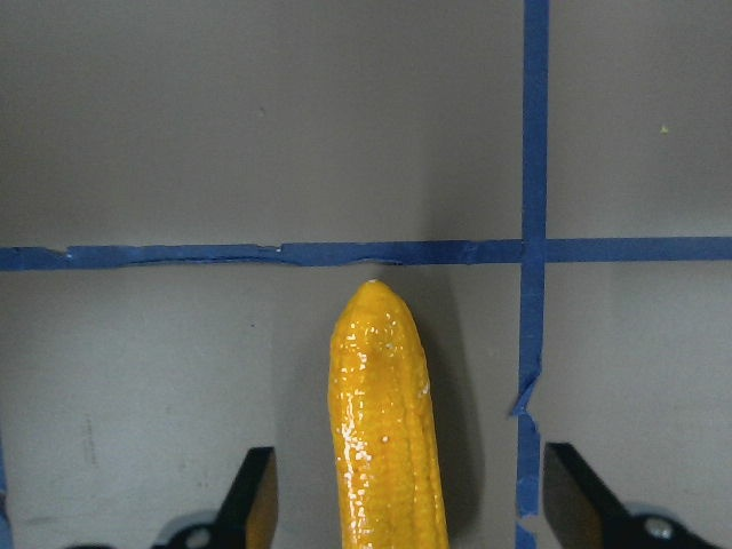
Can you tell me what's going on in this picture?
A shiny yellow ear of corn lies on a grey surface marked with strips of blue tape, with the two fingers of a gripper at the bottom edge.
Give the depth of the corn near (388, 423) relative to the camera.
Depth: 19.6 centimetres.
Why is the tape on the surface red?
It isn't red; the tape is blue.
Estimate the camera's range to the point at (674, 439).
Approximately 23.1 centimetres.
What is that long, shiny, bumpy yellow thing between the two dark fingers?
An ear of corn, possibly a toy one.
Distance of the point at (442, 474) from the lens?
Roughly 23.3 centimetres.
